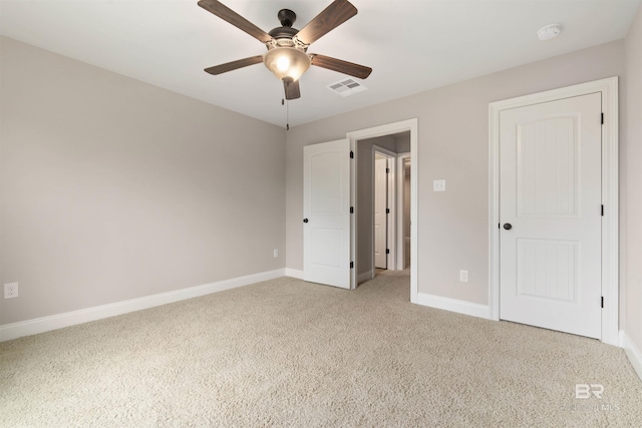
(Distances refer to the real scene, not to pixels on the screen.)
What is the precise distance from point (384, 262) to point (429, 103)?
9.56 ft

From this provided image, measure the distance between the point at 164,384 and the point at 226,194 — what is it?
2428 mm

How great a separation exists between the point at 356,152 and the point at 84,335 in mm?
3422

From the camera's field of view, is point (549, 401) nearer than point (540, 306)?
Yes

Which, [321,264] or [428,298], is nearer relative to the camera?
[428,298]

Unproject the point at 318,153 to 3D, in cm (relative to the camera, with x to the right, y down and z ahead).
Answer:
(-4, -87, 402)

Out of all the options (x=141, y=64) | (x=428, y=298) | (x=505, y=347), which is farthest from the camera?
(x=428, y=298)

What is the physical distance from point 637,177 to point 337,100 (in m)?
2.71

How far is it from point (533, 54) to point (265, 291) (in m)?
3.69

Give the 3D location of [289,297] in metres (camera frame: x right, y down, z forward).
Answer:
(-0.38, 1.01, 3.37)

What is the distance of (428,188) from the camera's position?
3090 mm

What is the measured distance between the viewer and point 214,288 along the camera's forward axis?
3.54 meters

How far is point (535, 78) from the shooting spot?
2.49 meters

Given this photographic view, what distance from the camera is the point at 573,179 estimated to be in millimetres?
2309

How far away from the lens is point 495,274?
265cm

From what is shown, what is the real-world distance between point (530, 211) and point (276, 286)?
3030 millimetres

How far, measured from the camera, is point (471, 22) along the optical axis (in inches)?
78.2

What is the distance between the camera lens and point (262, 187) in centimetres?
415

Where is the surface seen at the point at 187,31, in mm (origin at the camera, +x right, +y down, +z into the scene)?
(-1015, -1384, 2100)

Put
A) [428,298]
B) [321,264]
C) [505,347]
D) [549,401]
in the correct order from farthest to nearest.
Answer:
[321,264], [428,298], [505,347], [549,401]

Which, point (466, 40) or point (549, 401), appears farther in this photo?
point (466, 40)

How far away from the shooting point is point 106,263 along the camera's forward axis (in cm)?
270

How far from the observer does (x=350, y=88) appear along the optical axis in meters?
3.06
